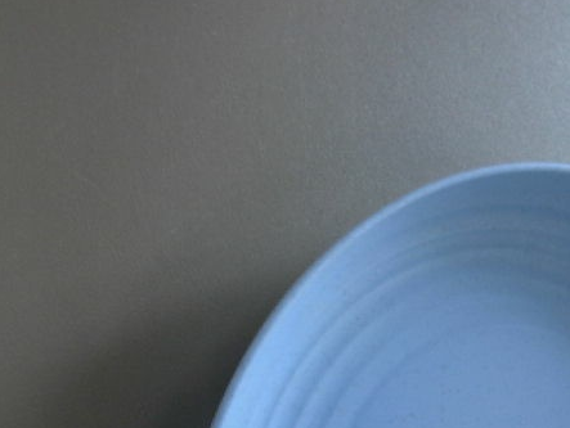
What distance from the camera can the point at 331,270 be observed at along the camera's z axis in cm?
15.9

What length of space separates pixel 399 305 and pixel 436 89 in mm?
80

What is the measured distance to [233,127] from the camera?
18.4 centimetres

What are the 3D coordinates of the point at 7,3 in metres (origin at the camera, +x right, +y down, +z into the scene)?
(-0.078, -0.059, 0.168)

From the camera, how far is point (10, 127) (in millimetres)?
161

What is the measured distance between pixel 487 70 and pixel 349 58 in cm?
5.4

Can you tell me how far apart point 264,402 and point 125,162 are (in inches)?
3.06

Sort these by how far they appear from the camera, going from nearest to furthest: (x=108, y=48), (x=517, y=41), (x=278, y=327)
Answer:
1. (x=278, y=327)
2. (x=108, y=48)
3. (x=517, y=41)

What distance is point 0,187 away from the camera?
0.515 ft

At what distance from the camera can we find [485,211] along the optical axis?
0.179 m

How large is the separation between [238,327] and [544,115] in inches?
5.48

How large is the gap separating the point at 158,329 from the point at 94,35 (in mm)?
87

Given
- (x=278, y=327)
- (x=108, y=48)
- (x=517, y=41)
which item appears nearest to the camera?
(x=278, y=327)

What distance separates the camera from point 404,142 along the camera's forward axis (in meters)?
0.204

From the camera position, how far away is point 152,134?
175mm

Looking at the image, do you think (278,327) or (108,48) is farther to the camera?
(108,48)

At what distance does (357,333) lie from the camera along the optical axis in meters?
0.170

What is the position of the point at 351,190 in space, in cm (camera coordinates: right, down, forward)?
(2.1, -0.7, 19.4)

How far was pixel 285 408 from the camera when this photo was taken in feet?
0.511

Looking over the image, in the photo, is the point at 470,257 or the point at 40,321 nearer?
the point at 40,321

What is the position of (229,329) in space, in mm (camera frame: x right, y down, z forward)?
(-16, 34, 171)
